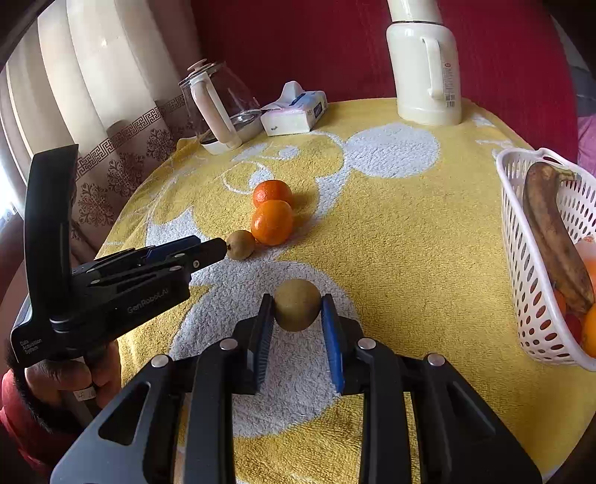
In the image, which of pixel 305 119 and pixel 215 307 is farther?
pixel 305 119

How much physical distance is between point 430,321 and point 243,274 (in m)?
0.153

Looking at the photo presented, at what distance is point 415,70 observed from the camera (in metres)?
0.238

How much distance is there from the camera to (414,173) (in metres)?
0.220

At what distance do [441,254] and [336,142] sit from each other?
0.227 m

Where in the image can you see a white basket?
[528, 282]

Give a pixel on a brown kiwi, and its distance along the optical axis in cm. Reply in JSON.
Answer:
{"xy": [297, 305], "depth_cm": 11.1}

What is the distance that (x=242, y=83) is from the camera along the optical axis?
0.384 metres

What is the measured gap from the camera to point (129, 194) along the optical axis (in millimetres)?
572

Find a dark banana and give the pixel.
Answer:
(551, 231)

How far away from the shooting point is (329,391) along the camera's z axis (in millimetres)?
114

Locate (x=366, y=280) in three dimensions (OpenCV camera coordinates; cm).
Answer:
(5.2, 2.6, 15.9)

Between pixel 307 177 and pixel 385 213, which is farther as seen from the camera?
pixel 307 177

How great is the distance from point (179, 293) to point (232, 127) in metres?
0.364

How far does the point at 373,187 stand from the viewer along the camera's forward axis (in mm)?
223

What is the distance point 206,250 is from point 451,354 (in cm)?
18.4

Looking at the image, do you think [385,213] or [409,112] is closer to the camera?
[385,213]

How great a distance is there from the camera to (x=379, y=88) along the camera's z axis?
0.663 metres

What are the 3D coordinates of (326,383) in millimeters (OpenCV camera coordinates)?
(19, 83, 118)

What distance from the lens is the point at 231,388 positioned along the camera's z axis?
62 mm
